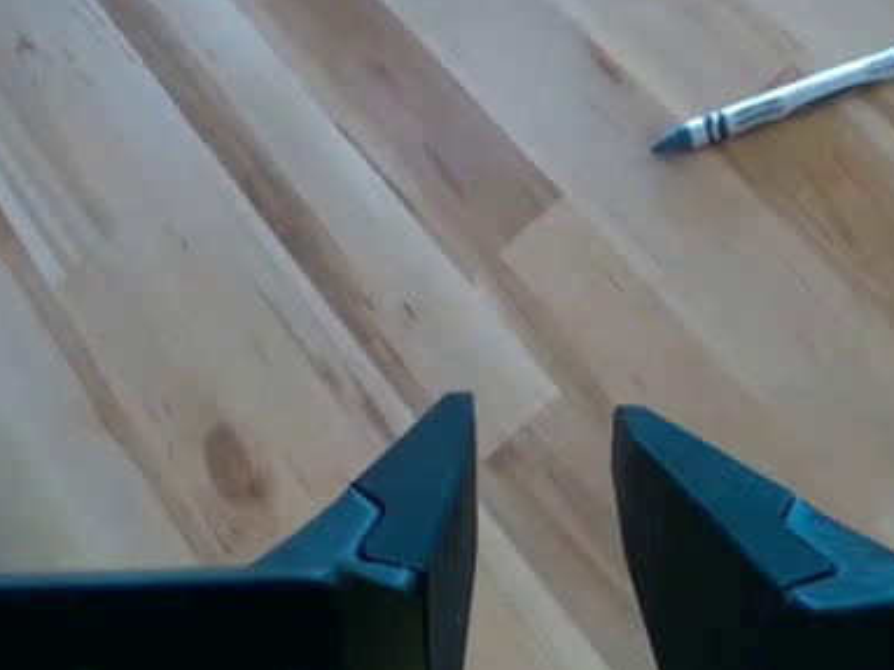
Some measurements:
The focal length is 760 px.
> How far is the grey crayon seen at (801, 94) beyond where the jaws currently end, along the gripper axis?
Around 0.15 meters to go.
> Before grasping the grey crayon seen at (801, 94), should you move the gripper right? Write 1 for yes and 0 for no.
1
